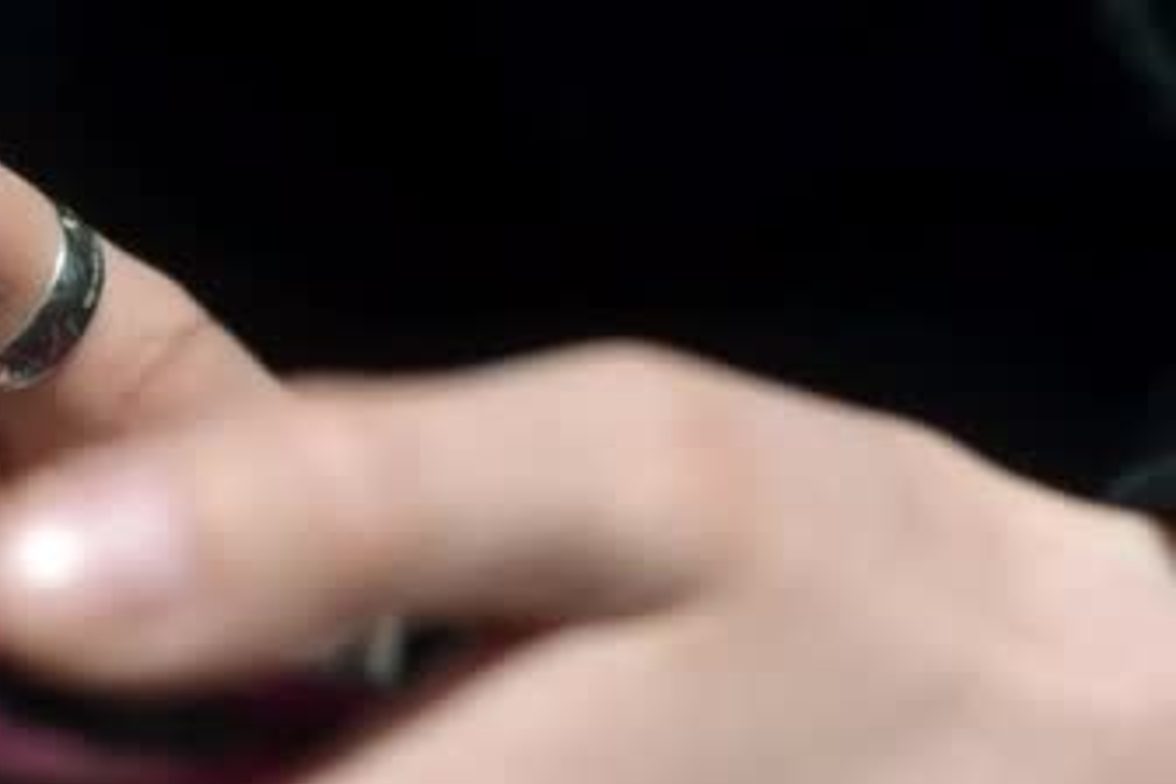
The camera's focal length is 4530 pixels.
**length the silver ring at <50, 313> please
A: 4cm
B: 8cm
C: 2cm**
C

